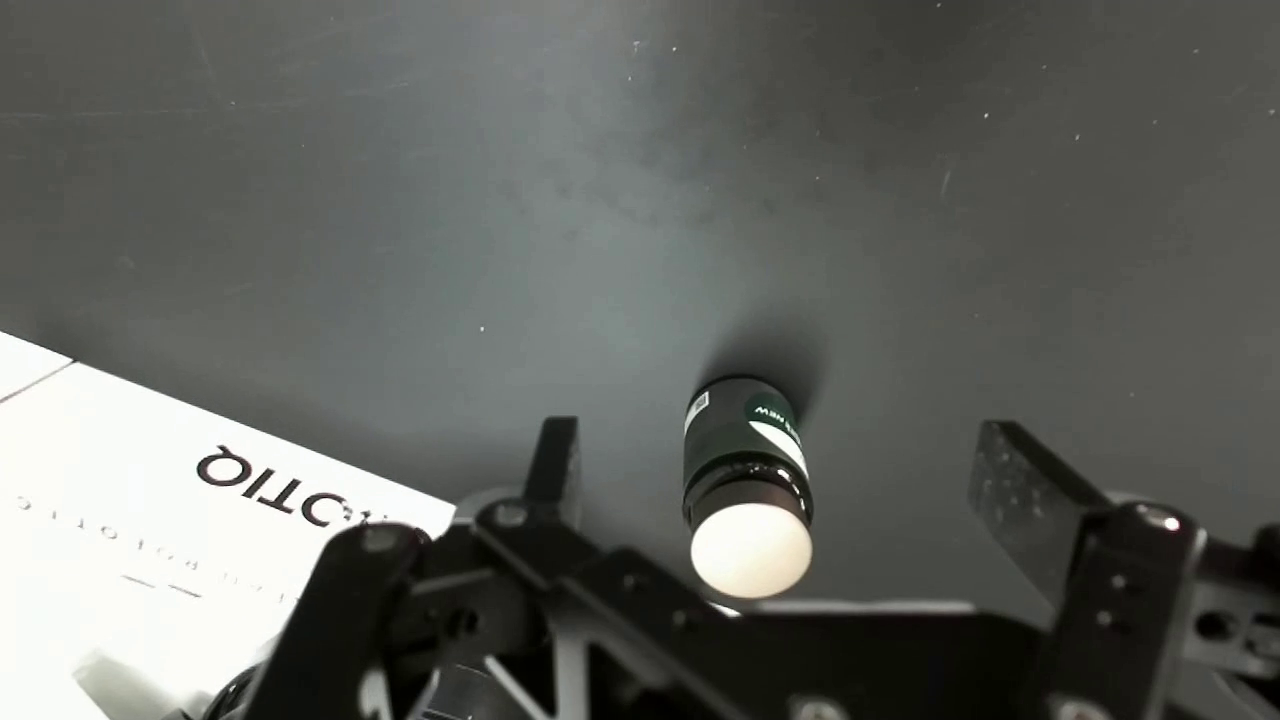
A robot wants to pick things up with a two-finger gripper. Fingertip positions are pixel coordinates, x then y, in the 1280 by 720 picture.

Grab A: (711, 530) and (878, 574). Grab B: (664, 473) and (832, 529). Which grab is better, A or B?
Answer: B

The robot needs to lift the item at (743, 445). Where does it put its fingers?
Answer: [[661, 511], [834, 498]]

